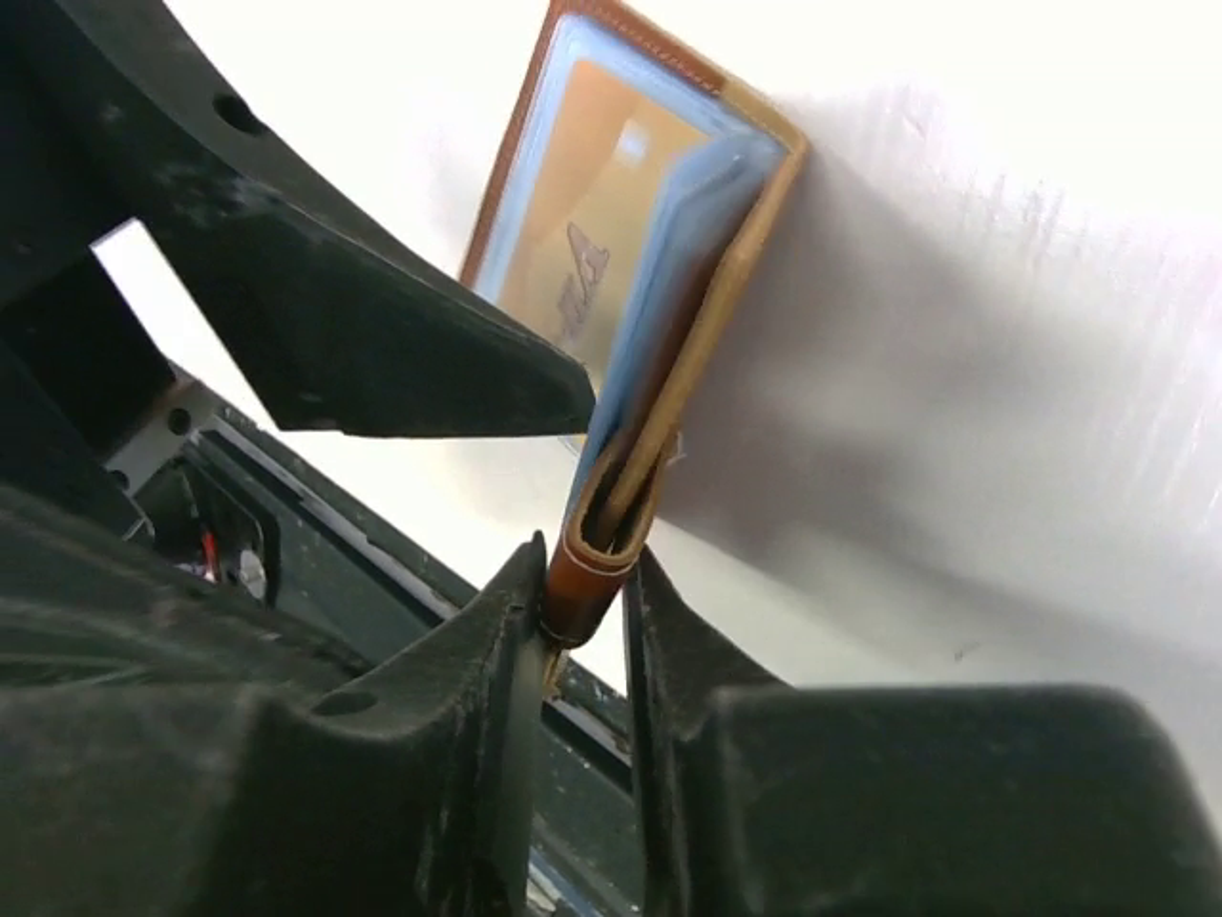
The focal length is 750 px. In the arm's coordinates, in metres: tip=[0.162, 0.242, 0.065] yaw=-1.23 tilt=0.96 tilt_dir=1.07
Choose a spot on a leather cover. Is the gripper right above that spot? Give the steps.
Leather cover: at (613, 514)
Going straight down, the gripper lands at: (737, 508)
Error right in the image ≈ 0.017 m, after correcting for the viewing angle (in raw pixels, the point is left of the landing spot)
Error up in the image ≈ 0.015 m
Image right, in the arm's axes = (cos(yaw), sin(yaw)) = (cos(-1.23), sin(-1.23)) = (0.334, -0.942)
Image up, in the arm's axes = (-sin(yaw), cos(yaw)) = (0.942, 0.334)
Move = error right × image right + error up × image up = 0.017 × (0.334, -0.942) + 0.015 × (0.942, 0.334) = (0.020, -0.011) m
Target = tip + move = (0.162, 0.242) + (0.020, -0.011) = (0.182, 0.231) m
Distance to move = √(0.020² + (-0.011)²) = 0.023 m
Lined up (within 0.02 m)? 0.023 ≥ 0.02, so no
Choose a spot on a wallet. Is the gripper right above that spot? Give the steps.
Wallet: at (646, 170)
Going straight down, the gripper lands at: (737, 508)
Error right in the image ≈ -0.020 m
Error up in the image ≈ 0.080 m
Image right, in the arm's axes = (cos(yaw), sin(yaw)) = (cos(-1.23), sin(-1.23)) = (0.334, -0.942)
Image up, in the arm's axes = (-sin(yaw), cos(yaw)) = (0.942, 0.334)
Move = error right × image right + error up × image up = -0.020 × (0.334, -0.942) + 0.080 × (0.942, 0.334) = (0.069, 0.046) m
Target = tip + move = (0.162, 0.242) + (0.069, 0.046) = (0.231, 0.288) m
Distance to move = √(0.069² + 0.046²) = 0.083 m
Lined up (within 0.02 m)? 0.083 ≥ 0.02, so no
